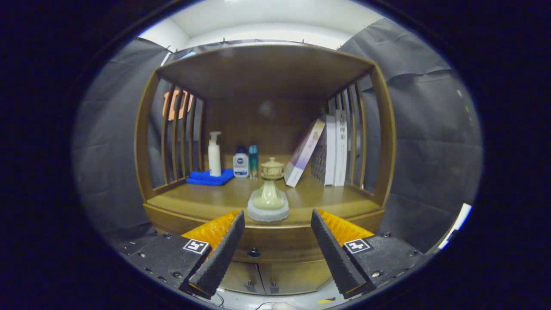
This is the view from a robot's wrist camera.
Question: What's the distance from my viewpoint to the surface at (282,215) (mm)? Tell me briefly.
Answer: 210 millimeters from the camera.

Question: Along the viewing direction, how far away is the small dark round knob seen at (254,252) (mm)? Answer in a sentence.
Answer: It's roughly 195 millimeters from the lens.

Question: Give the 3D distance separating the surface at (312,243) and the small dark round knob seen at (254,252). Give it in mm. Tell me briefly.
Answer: 110 millimeters or so.

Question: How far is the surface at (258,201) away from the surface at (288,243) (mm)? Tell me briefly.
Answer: Best guess: 103 millimeters.

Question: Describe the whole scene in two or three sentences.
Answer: A fisheye view shows a wooden cabinet with an open shelf, with dark sheeting on both sides. On the shelf are a few bottles, a folded blue item, a pale green lidded object on a light base, and some books at the right. Two gripper jaws with orange parts and black-and-white markers reach in from the bottom.

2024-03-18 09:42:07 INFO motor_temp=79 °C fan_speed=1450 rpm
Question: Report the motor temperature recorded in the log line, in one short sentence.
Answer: The motor temperature is 79 °C.

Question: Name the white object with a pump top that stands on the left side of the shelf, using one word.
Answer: Bottle

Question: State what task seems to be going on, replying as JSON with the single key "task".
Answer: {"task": "using a two-jawed gripper to handle items on a wooden shelf"}

